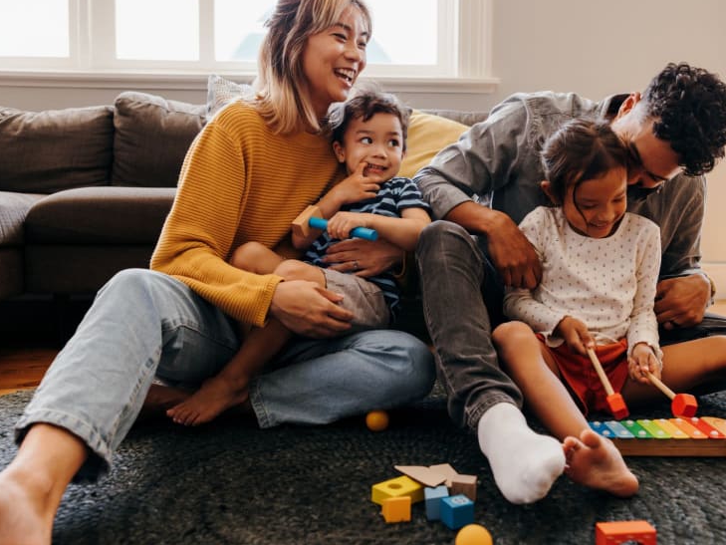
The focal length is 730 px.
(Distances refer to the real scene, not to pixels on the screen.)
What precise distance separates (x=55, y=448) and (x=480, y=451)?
58 centimetres

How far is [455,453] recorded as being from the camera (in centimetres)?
107

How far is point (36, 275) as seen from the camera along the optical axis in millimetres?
1982

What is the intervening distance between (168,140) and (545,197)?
1.37m

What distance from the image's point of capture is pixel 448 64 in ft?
9.47

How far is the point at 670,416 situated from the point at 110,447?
921 mm

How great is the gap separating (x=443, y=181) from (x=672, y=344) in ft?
1.63

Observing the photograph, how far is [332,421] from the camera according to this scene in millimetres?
1212

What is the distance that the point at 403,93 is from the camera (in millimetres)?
2760

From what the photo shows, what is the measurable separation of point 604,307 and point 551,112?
1.31 feet

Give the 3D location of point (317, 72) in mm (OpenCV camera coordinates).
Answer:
(-79, -347, 1278)

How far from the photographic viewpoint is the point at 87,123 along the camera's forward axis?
7.83ft

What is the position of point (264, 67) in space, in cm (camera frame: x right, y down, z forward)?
(-18, -37, 133)

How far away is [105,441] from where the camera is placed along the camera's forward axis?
32.2 inches

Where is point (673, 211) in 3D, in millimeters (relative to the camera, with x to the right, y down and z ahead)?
(583, -114, 1342)

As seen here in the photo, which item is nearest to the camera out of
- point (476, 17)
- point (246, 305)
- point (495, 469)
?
point (495, 469)

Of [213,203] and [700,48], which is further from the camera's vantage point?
[700,48]

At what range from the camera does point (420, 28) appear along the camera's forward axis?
116 inches

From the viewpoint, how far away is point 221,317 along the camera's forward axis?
3.84 feet

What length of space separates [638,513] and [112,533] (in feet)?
1.98

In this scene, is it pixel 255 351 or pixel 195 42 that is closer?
pixel 255 351

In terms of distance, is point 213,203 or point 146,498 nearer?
point 146,498

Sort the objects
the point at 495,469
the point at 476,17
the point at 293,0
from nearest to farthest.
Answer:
the point at 495,469 < the point at 293,0 < the point at 476,17
